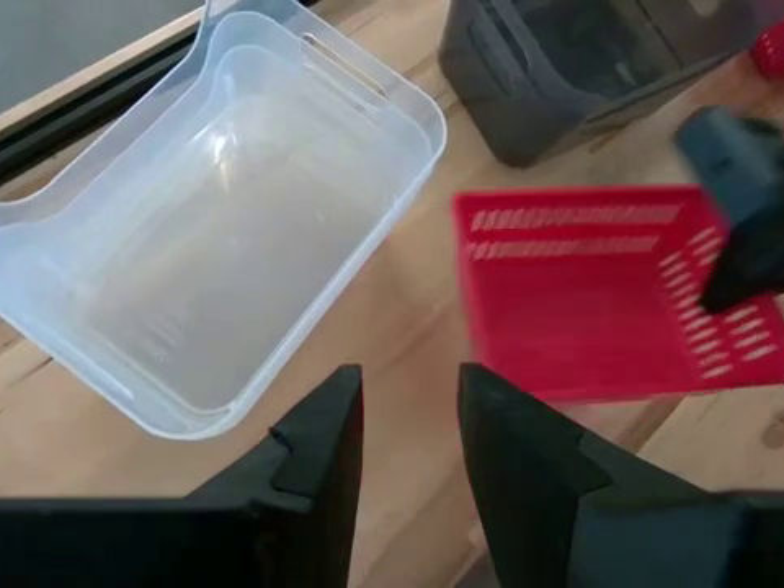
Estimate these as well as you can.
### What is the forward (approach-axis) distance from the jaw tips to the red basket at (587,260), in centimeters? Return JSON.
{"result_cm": 24.2}

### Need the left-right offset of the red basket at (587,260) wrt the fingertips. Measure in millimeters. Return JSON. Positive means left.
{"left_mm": -134}

